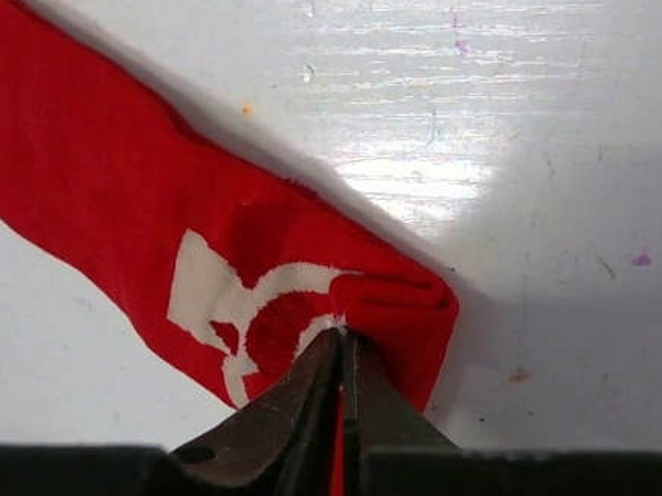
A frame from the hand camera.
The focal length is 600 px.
Compute the lateral displacement of the red fabric sock from the center of the fingertips. Tell me briefly.
0.031 metres to the left, approximately.
Give the along-axis distance from the fingertip plane to the red fabric sock. Tell me briefly.
Close to 0.021 metres.
